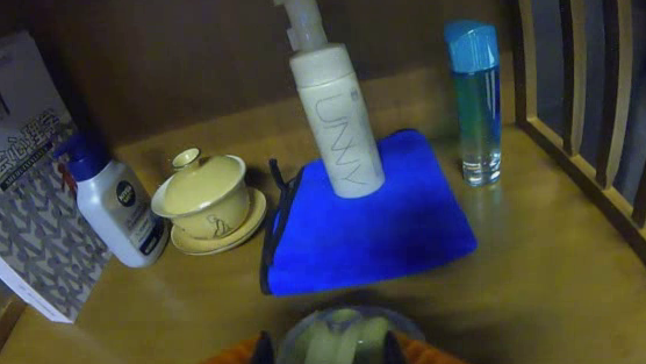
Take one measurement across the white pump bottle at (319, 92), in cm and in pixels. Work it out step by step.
True span ≈ 4.3 cm
Edge pixels: (299, 100), (356, 80)
Span in the image = √((356 - 299)² + (100 - 80)²) = 60 px
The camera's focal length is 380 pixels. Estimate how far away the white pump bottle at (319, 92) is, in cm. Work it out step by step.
Distance = focal length · true span / span in the image = 380 · 4.3 / 60 = 27.2 cm
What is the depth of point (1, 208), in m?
0.210
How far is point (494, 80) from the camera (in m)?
0.238
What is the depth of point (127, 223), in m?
0.278
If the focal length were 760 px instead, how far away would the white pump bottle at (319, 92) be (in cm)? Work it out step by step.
Distance = focal length · true span / span in the image = 760 · 4.3 / 60 = 54.5 cm
